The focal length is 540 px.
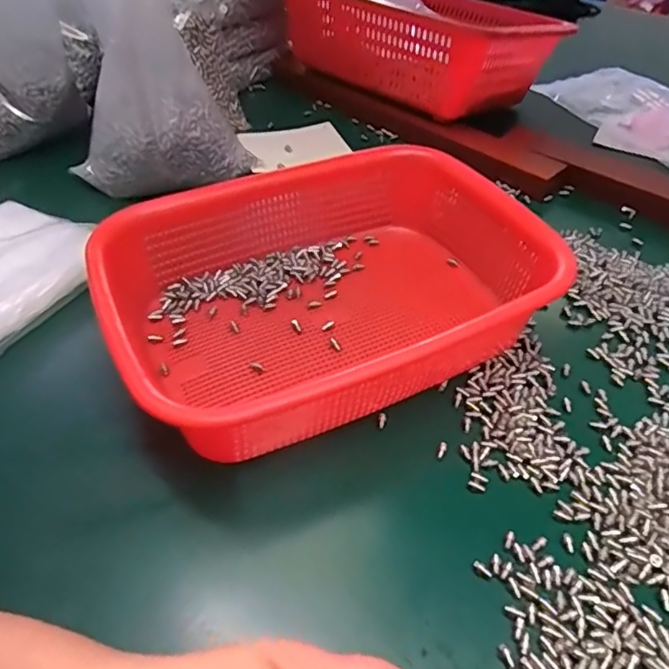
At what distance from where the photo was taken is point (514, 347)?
1.248ft

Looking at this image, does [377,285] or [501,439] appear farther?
[377,285]

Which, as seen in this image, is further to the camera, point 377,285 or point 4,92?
point 4,92

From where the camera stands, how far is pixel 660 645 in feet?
0.83

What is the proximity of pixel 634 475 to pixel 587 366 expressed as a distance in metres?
0.09

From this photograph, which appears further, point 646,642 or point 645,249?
point 645,249

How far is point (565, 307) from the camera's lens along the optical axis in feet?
1.36

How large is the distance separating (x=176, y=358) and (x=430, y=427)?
0.18 meters

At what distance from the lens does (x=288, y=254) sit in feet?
1.44

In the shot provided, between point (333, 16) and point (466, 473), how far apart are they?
0.52 meters

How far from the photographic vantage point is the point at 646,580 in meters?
0.27

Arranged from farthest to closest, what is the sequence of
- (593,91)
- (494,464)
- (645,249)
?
(593,91) → (645,249) → (494,464)

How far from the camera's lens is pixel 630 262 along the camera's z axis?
44.5 centimetres

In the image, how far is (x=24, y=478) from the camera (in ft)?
1.26

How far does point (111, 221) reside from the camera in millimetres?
360

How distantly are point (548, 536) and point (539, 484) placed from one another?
0.100 feet

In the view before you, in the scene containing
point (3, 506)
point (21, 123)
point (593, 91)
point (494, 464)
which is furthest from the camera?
point (593, 91)

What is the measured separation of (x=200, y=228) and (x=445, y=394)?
8.46 inches

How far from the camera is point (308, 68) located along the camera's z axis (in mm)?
678

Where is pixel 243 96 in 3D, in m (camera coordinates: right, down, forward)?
(-0.112, -0.294, 0.671)

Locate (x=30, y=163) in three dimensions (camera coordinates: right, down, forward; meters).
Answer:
(-0.317, -0.178, 0.567)

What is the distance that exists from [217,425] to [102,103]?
34.6cm

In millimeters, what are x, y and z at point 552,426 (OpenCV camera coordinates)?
(137, 58, 338)
